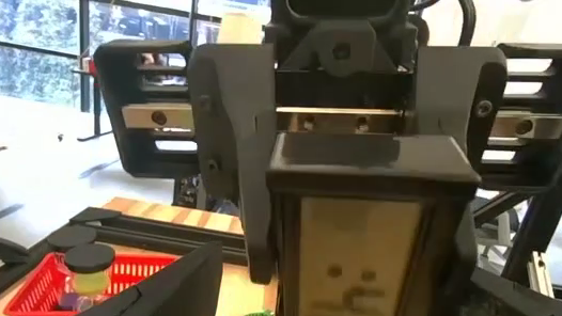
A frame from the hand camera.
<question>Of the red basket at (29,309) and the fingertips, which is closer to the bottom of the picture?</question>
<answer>The red basket at (29,309) is nearer the bottom of the picture than the fingertips.</answer>
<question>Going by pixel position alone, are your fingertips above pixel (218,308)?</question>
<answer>Yes.</answer>
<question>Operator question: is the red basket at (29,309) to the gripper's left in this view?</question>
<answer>yes</answer>
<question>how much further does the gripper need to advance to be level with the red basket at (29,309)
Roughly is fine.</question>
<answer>8 inches or so.</answer>
